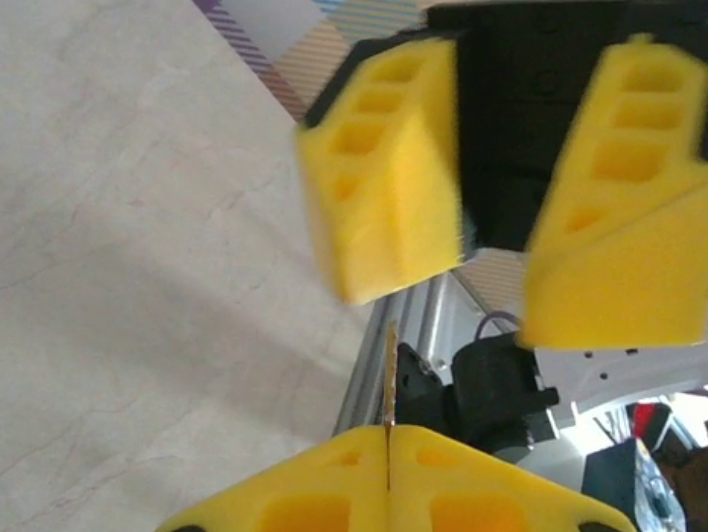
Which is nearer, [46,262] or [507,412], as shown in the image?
[46,262]

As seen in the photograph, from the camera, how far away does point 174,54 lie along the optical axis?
0.536 meters

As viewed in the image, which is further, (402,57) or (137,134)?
(137,134)

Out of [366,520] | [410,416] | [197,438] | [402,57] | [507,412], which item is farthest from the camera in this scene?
[410,416]

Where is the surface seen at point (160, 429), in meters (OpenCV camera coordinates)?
(-0.114, 0.096, 0.364)

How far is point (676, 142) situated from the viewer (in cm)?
9.2

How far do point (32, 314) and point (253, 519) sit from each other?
12.33 inches

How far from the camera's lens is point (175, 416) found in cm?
37.6

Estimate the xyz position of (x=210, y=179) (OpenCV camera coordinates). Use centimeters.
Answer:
(-11.8, -7.2, 49.9)

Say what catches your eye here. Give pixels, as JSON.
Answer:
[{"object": "key", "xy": [390, 377]}]

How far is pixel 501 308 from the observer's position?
82.0cm

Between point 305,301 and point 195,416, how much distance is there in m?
0.161

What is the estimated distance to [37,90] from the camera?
1.321 feet

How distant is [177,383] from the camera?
387mm

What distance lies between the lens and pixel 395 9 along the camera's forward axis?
628 millimetres

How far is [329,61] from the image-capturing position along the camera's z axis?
67.6cm

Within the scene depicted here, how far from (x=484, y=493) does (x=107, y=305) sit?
0.343 meters

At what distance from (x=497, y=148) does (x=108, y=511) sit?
0.280 meters
